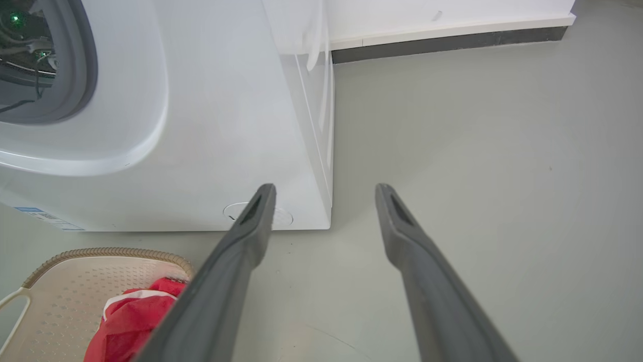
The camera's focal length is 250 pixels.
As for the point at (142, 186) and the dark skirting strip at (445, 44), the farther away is the dark skirting strip at (445, 44).
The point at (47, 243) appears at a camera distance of 22.8 inches.
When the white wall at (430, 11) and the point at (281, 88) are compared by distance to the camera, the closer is the point at (281, 88).
